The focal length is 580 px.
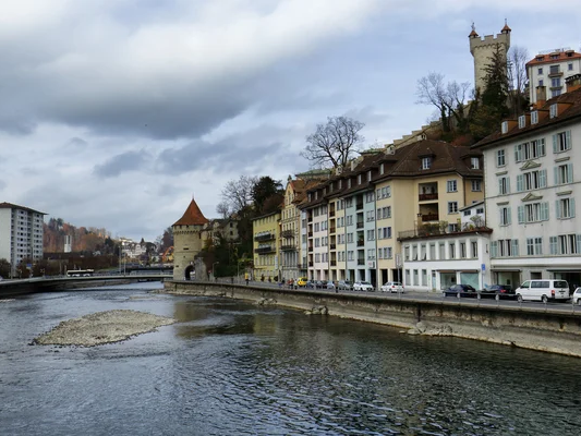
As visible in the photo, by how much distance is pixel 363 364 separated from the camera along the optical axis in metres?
31.3

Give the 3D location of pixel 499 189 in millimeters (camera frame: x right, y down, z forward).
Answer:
(18264, -2519, 50653)

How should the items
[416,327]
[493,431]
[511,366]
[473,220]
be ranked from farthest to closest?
1. [473,220]
2. [416,327]
3. [511,366]
4. [493,431]

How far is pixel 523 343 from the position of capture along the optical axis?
3329 centimetres

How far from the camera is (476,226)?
54260 millimetres

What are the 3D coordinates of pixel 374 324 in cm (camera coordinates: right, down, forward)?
(705, 892, 4889)

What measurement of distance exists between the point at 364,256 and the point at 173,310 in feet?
82.9

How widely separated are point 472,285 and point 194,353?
2800 cm

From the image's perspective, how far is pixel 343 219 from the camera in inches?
3131

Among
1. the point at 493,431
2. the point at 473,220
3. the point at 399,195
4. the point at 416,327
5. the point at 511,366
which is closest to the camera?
the point at 493,431

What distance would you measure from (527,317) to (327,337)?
14686 mm

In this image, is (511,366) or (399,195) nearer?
(511,366)

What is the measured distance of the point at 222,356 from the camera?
35.6 meters

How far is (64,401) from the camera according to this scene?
24.8 m

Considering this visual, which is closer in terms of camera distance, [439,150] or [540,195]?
[540,195]

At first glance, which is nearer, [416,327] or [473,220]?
[416,327]

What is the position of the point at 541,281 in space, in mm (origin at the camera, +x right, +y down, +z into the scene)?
(17166, 4367, 39700)

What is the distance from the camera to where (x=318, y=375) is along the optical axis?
2911 centimetres

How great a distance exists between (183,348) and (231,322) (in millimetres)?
16875

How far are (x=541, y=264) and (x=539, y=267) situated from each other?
42cm

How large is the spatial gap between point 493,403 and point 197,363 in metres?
17.3

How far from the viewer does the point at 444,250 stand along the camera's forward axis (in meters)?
57.7

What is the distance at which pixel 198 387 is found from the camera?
27.4 meters
